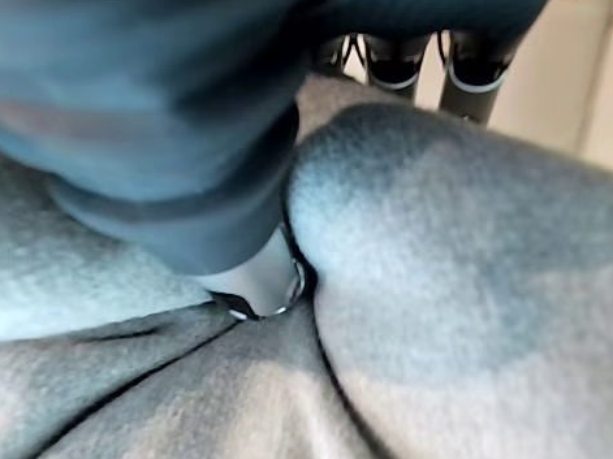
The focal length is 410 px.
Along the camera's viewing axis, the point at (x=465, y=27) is 8.2 cm out.
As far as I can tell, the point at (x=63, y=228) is 7.0 cm from the camera.
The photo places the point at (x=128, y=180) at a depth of 5.9 cm.
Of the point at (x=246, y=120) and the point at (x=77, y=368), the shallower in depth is the point at (x=246, y=120).
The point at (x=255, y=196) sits 6.9 cm from the camera.
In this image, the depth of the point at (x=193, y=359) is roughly 9.4 cm.
